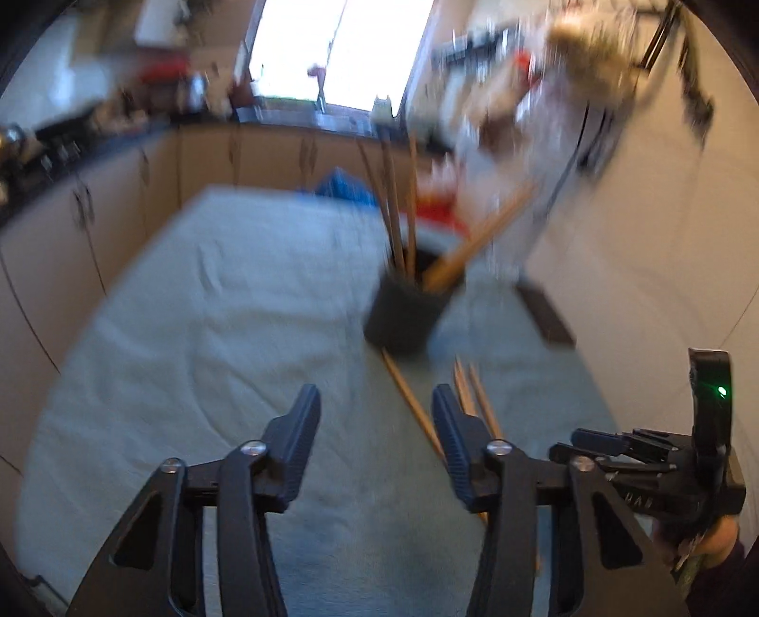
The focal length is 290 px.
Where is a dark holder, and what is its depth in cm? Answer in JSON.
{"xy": [404, 313], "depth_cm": 26.7}
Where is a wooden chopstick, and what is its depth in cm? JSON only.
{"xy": [441, 275], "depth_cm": 28.0}
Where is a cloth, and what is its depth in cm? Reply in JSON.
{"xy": [246, 303], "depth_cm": 31.0}
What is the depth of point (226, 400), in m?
0.219
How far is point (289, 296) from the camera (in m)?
0.338
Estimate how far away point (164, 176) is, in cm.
102.9
